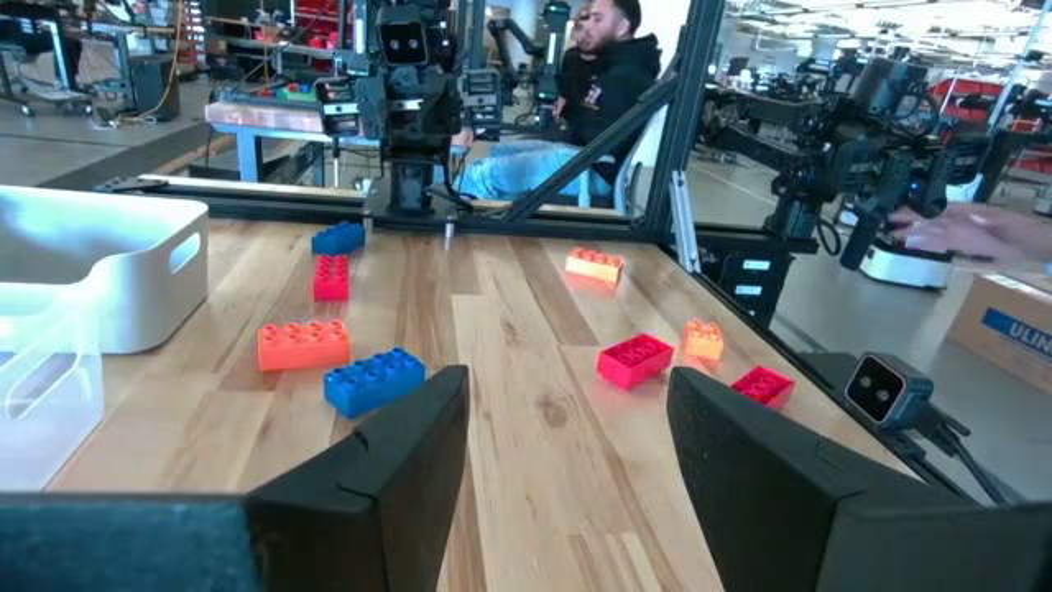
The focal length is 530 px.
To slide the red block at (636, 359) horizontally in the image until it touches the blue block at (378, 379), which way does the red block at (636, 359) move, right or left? Left.
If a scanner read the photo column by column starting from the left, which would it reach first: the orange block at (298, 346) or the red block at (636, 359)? The orange block.
